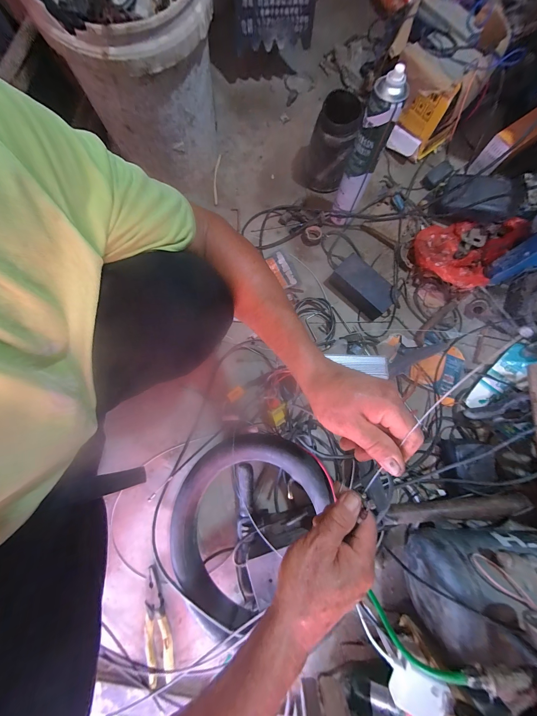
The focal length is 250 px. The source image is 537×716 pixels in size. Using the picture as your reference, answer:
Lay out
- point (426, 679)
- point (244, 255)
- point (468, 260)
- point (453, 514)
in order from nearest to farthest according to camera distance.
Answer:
point (244, 255)
point (426, 679)
point (453, 514)
point (468, 260)

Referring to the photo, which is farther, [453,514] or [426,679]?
[453,514]

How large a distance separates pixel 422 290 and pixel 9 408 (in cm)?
82.5

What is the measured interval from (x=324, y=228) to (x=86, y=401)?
2.330 ft

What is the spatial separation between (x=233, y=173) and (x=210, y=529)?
95.6cm

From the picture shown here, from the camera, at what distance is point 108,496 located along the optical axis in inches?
21.39

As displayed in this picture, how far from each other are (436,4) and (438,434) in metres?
1.153

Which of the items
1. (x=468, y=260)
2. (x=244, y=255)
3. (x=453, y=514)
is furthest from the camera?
(x=468, y=260)

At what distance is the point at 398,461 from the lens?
8.80 inches

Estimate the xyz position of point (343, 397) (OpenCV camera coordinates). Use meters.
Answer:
(0.072, 0.038, 0.237)

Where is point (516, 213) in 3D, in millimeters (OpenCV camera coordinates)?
(669, -390, 667)

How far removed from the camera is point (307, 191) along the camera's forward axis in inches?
29.29

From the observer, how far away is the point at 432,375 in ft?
2.056

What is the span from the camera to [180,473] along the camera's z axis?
563 millimetres

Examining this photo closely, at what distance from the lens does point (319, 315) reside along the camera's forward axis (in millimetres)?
657

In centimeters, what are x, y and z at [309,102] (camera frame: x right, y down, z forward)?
(13.5, -84.7, 82.0)

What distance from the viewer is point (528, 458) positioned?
60.4cm

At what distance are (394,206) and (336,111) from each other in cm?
28.9

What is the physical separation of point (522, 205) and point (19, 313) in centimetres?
104.0

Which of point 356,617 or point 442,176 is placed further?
point 442,176

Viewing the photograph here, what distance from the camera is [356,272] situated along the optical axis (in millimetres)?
623

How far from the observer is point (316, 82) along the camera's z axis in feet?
2.654
